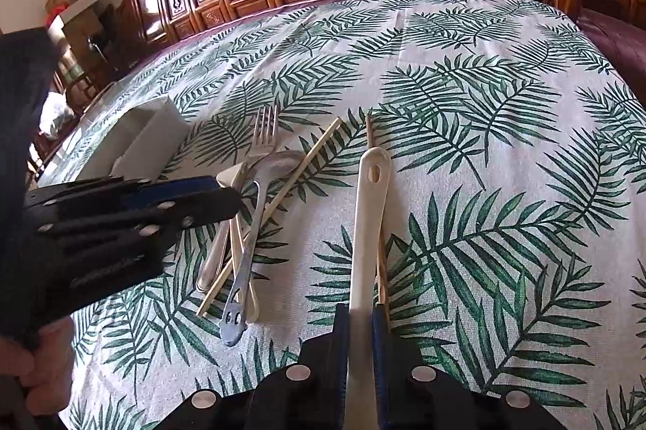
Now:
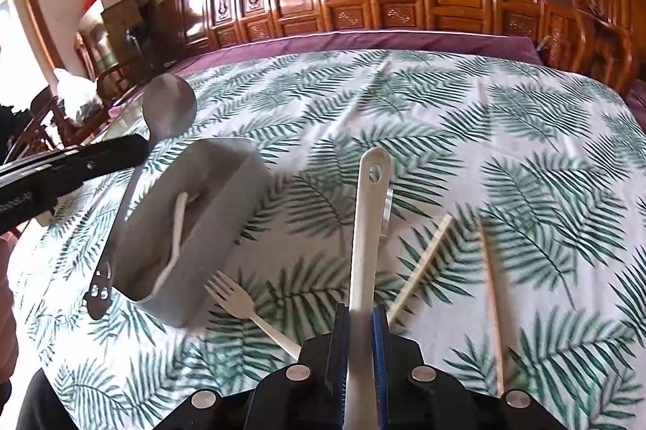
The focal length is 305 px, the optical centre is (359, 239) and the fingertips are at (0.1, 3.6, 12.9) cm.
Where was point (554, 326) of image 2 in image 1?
[457, 209]
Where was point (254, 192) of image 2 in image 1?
[171, 141]
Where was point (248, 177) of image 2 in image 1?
[162, 129]
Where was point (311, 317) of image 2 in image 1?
[199, 232]
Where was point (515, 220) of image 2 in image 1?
[412, 112]
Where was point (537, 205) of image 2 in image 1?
[441, 97]
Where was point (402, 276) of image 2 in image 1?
[282, 179]
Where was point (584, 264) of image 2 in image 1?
[497, 144]
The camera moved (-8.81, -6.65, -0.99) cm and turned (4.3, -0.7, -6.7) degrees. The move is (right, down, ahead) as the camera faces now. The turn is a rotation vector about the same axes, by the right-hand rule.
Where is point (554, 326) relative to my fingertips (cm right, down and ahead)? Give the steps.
In image 1: (457, 209)
Lens distortion: too large to triangulate
Estimated depth ≈ 19.8 cm
Right of the camera ≈ 15.4 cm
Down from the camera ≈ 6.8 cm
Offset = (right, down, depth) - fingertips = (15.4, 6.8, 19.8) - (0.1, 3.6, 12.9) = (15.3, 3.2, 6.9) cm
If I closed now, would that point be between the fingertips? no
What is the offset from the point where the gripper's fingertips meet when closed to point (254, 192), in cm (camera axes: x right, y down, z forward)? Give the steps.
In image 1: (171, 141)
Lens distortion: too large to triangulate
Estimated depth ≈ 30.7 cm
Right of the camera ≈ -11.2 cm
Down from the camera ≈ -5.0 cm
Offset = (right, down, depth) - fingertips = (-11.2, -5.0, 30.7) - (0.1, 3.6, 12.9) = (-11.3, -8.6, 17.8) cm
If I closed now, would that point be between the fingertips? no
